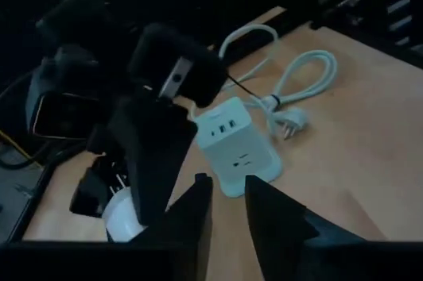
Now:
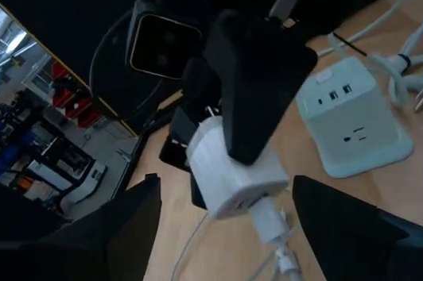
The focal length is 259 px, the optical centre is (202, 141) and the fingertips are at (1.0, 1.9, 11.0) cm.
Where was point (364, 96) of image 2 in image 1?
[244, 129]
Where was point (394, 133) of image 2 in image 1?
[269, 158]
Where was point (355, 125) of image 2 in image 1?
[240, 153]
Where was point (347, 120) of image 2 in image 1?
[234, 148]
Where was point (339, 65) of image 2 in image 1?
[226, 103]
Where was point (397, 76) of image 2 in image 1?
[268, 113]
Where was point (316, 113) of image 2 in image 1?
[210, 143]
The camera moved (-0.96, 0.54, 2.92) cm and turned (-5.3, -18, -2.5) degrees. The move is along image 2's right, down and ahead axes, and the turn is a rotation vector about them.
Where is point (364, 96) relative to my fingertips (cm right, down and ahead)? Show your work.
Match in image 1: (244, 129)
Lens distortion: small, but the parallax is too slight for a reliable depth
Depth by eye ≈ 21.9 cm
Right of the camera ≈ 13.9 cm
Down from the camera ≈ -3.9 cm
Offset = (right, down, depth) − fingertips = (13.9, -3.9, 21.9) − (1.0, 1.9, 11.0) = (12.9, -5.8, 10.9) cm
Between the fingers? no
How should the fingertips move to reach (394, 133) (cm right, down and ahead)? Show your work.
Match in image 1: (269, 158)
Lens distortion: small, but the parallax is too slight for a reliable depth
Depth by eye ≈ 24.1 cm
Right of the camera ≈ 18.2 cm
Down from the camera ≈ -0.7 cm
Offset = (right, down, depth) − fingertips = (18.2, -0.7, 24.1) − (1.0, 1.9, 11.0) = (17.2, -2.6, 13.1) cm
Between the fingers? no
